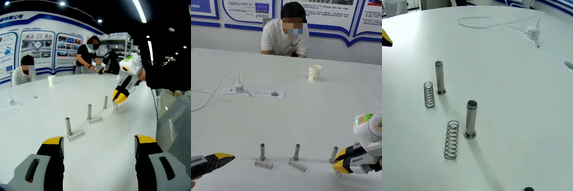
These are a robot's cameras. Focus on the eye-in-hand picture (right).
(1) depth of the point at 417,7
Use cm. Format: JSON
Solution: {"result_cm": 376.9}
(2) Is the point at 512,76 more than 16 centimeters from where the picture was taken? Format: JSON
Solution: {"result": true}
(3) From where the camera stands, is the point at 548,90 or the point at 462,30 closer? Format: JSON
Solution: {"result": "point at 548,90"}
(4) Depth to the point at 570,104, please. Use cm. Format: JSON
Solution: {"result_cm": 28.8}
(5) What's the range from the camera to the point at 458,71? Use cm. Format: JSON
Solution: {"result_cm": 32.5}
(6) Along the viewing direction, how far away is the point at 455,66? Use cm. Format: JSON
Solution: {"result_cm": 33.9}
